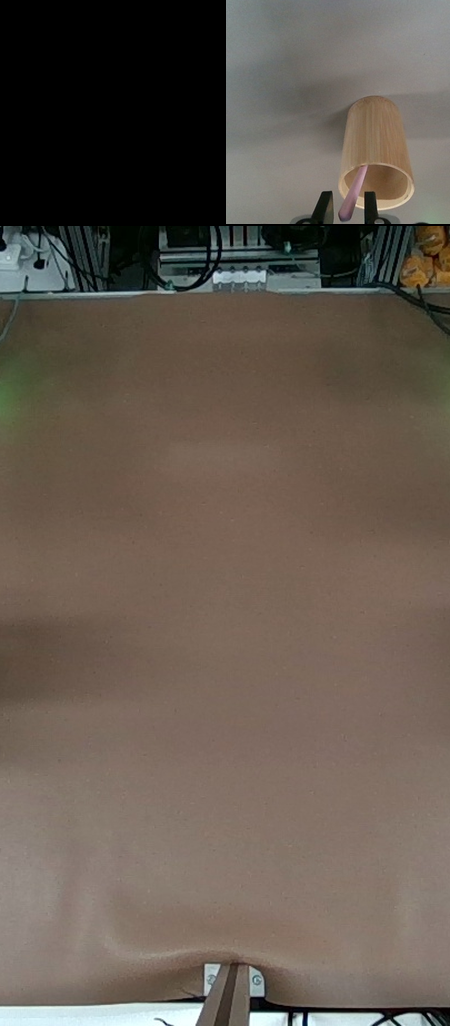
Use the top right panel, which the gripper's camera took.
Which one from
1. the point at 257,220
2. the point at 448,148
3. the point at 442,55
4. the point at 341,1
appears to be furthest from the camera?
the point at 257,220

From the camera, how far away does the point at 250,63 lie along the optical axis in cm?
31.3

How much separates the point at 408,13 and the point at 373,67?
0.08 m

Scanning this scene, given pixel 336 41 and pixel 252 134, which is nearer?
pixel 336 41

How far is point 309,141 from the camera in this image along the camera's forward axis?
15.00 inches

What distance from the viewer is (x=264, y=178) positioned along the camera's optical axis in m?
0.44

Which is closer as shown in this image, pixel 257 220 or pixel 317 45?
pixel 317 45

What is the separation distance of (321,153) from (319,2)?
0.23 m

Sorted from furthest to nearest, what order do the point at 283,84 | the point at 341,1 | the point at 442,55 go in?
the point at 283,84, the point at 442,55, the point at 341,1

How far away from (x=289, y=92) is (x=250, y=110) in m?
0.07

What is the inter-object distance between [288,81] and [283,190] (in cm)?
24.0

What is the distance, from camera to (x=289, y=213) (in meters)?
0.50

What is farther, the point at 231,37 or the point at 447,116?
the point at 447,116

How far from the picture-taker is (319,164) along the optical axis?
41.0 centimetres

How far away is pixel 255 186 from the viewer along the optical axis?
460 mm

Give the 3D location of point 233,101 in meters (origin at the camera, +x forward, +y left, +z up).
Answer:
(0.350, 0.148, 0.014)

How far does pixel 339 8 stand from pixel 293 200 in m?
0.38

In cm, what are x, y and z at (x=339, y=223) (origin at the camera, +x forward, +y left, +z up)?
(51.5, -0.4, -24.7)

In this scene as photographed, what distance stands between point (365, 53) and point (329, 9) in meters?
0.06

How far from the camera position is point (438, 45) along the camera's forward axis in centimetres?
27.3

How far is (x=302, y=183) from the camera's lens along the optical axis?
1.454 feet

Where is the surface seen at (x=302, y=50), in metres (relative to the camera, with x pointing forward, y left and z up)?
(0.296, 0.042, 0.076)

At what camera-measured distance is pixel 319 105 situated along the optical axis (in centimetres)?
34.0
